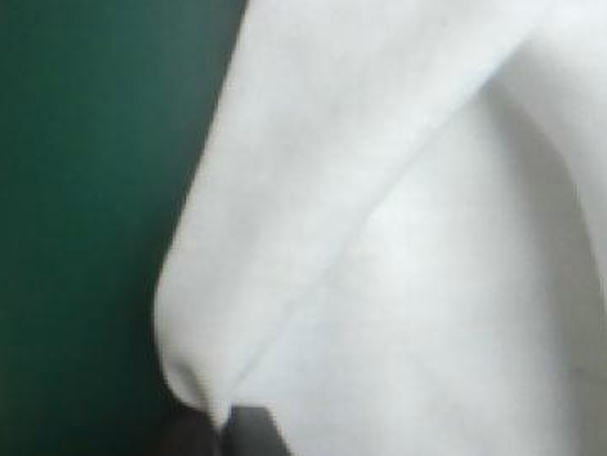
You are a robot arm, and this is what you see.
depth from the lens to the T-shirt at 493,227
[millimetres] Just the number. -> 130
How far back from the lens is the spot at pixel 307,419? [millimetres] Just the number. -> 122
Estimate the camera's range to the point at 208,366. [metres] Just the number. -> 0.116
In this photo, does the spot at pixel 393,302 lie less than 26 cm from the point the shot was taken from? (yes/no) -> Yes.
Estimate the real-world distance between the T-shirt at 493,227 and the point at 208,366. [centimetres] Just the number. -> 4.9
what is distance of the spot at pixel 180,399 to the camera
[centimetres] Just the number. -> 11.9
